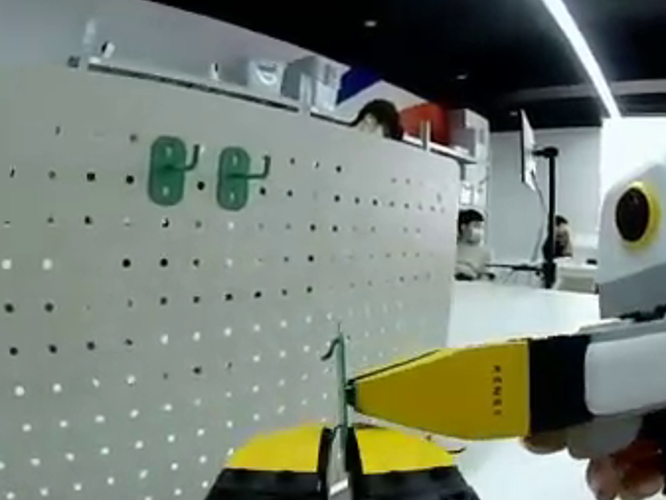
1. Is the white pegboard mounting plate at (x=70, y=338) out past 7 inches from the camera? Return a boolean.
True
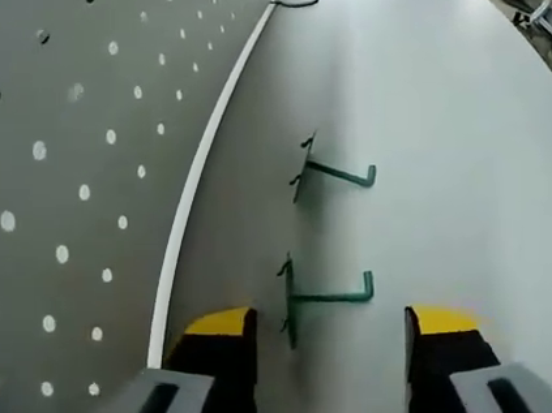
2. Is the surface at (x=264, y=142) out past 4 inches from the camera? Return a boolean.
True
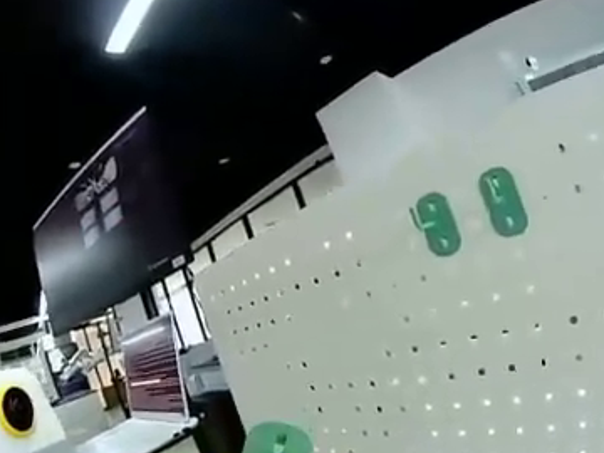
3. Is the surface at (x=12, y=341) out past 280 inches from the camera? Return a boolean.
False
